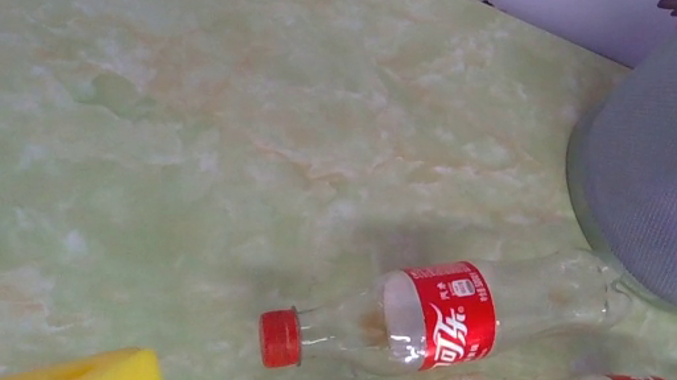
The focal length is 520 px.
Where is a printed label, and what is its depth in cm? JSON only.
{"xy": [459, 317], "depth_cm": 29.3}
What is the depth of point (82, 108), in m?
0.320
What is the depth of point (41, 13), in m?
0.332
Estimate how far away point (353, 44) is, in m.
0.414
